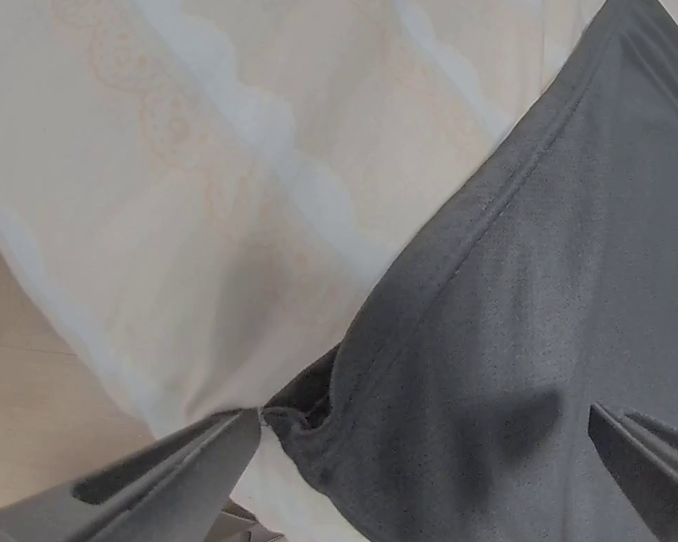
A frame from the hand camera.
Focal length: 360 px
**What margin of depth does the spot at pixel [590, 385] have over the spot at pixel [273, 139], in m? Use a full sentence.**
The range offset of the spot at pixel [590, 385] beyond the spot at pixel [273, 139] is 0.022 m.

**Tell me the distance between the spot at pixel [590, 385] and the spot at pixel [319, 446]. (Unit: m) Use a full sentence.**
Going straight from the spot at pixel [590, 385] to the spot at pixel [319, 446] covers 0.109 m.

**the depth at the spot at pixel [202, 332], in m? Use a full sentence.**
The range from the camera to the spot at pixel [202, 332] is 0.092 m.

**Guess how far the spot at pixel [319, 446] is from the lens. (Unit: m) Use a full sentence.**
From where the picture was taken, the spot at pixel [319, 446] is about 0.090 m away.

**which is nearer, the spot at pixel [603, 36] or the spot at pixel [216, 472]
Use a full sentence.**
Depth-wise, of the spot at pixel [603, 36] and the spot at pixel [216, 472], the nearer is the spot at pixel [216, 472].

